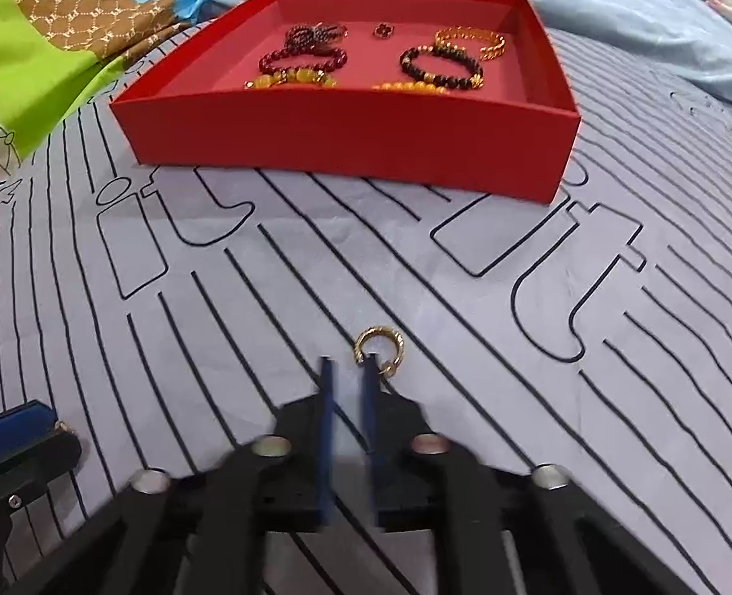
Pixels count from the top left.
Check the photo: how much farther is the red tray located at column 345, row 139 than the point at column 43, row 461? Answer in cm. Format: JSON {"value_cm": 6.9}
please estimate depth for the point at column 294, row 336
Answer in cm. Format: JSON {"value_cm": 14.4}
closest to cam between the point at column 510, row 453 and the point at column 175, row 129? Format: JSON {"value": "point at column 510, row 453"}
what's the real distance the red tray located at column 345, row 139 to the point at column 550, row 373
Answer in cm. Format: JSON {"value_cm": 12.8}
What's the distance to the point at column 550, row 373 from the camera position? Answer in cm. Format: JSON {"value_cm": 12.9}
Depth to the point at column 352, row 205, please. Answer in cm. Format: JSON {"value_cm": 17.5}
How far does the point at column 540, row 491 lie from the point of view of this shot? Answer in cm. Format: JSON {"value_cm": 6.5}
